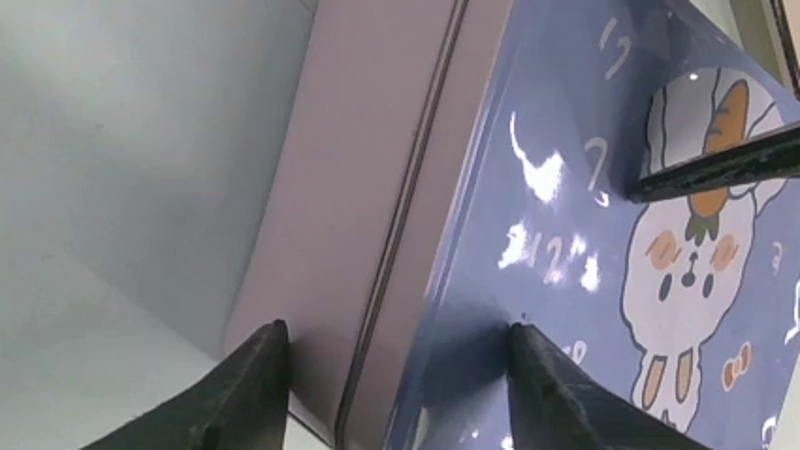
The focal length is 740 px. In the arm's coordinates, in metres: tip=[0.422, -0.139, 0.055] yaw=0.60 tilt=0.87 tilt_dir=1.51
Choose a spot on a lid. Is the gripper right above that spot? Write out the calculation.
Lid: at (678, 300)
Spot straight below the gripper: (398, 345)
Gap right in the image ≈ 0.090 m
Gap up in the image ≈ -0.006 m (measured in the arm's xy plane; from this camera angle, the point appears above the landing spot)
Image right, in the arm's axes = (cos(yaw), sin(yaw)) = (cos(0.60), sin(0.60)) = (0.825, 0.565)
Image up, in the arm's axes = (-sin(yaw), cos(yaw)) = (-0.565, 0.825)
Move = gap right · image right + gap up · image up = 0.090 · (0.825, 0.565) + (-0.006) · (-0.565, 0.825) = (0.078, 0.046) m
Goal = tip + move = (0.422, -0.139) + (0.078, 0.046) = (0.500, -0.093) m
Length of the move = √(0.078² + 0.046²) = 0.091 m
Lined up (within 0.02 m)? 0.091 ≥ 0.02, so no
